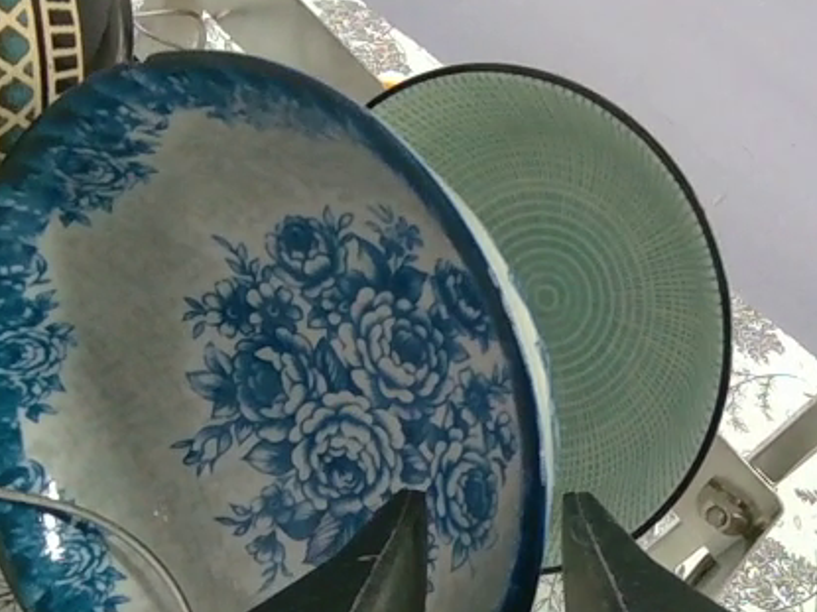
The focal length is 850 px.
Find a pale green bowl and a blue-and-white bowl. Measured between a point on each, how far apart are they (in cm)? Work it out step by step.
Pale green bowl: at (571, 185), depth ~ 16.9 cm
Blue-and-white bowl: at (247, 349), depth ~ 17.2 cm
Offset in the image plane ~ 7.3 cm
Depth offset = 17.2 - 16.9 = 0.3 cm
Total distance = sqrt(offset in the image plane**2 + depth offset**2) = sqrt(7.3**2 + 0.3**2) = 7.3 cm
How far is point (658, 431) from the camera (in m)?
0.17
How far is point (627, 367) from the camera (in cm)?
17.3
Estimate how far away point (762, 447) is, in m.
0.23
